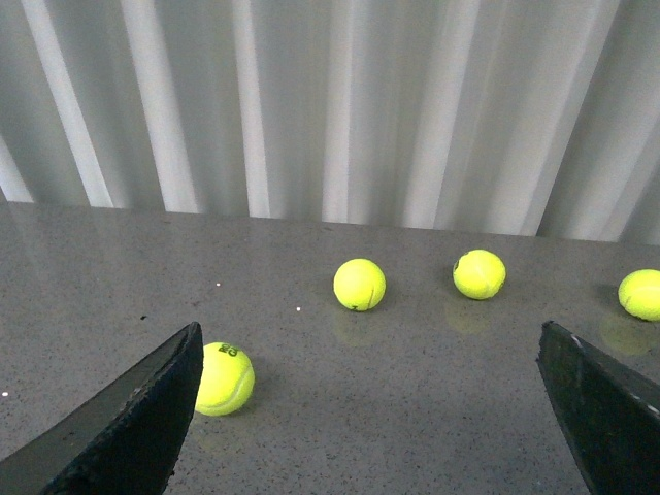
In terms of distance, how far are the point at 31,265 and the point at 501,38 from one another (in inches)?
29.52

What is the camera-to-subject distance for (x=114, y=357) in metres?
0.45

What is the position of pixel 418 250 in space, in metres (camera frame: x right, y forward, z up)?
(0.148, 0.686, 0.006)

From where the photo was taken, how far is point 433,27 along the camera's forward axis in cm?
57.9

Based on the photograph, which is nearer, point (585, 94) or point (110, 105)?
point (585, 94)

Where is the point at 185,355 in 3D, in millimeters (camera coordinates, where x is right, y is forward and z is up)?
(-31, 88, -22)

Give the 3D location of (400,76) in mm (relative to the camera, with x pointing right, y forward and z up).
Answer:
(109, 625, 269)

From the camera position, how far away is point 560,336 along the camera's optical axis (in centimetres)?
9.2

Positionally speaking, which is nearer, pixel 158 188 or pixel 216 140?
pixel 216 140

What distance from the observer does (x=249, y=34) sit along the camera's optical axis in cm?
58.1

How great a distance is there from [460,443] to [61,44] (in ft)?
2.40

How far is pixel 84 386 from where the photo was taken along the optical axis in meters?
0.41

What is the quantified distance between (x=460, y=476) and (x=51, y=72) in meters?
0.76

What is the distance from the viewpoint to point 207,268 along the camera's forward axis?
23.76 inches

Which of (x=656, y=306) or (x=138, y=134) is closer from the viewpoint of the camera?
(x=656, y=306)

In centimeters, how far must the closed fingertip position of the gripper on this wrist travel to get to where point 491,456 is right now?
34.6

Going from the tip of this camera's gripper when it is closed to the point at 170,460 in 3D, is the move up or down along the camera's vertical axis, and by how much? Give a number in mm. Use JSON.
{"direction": "down", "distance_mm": 22}

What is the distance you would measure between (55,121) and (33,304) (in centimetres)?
35.5

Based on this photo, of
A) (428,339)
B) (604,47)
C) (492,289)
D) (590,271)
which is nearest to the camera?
(428,339)

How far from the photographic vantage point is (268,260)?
632 mm

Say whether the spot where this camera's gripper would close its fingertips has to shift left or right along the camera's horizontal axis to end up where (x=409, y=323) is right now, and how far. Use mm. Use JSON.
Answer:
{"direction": "right", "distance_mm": 94}

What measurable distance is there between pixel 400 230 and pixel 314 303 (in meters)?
0.27

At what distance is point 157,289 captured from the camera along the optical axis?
554 millimetres

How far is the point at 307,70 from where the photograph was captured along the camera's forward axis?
24.57 inches

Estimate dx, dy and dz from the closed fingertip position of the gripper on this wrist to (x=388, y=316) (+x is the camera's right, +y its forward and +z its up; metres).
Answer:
(0.067, 0.432, -0.060)

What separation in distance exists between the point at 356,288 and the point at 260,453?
21.8 centimetres

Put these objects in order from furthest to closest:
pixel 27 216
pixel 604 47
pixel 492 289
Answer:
pixel 27 216, pixel 604 47, pixel 492 289
